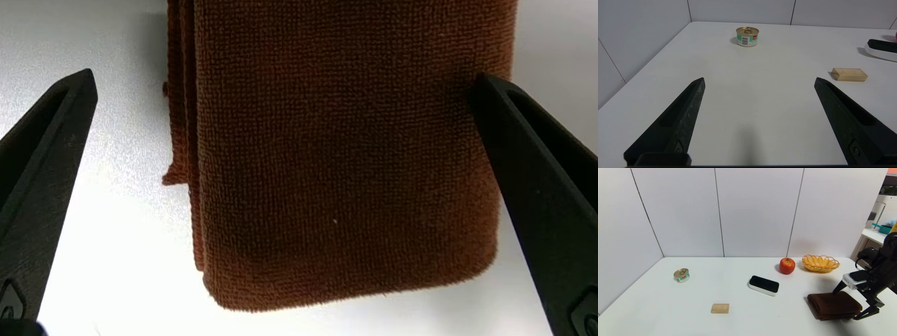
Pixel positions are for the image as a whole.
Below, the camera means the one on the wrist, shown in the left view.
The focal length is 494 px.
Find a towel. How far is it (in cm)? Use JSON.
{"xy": [349, 61], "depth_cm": 12.9}
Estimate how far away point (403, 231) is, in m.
0.141
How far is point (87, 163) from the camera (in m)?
0.165
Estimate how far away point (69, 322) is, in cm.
18.2
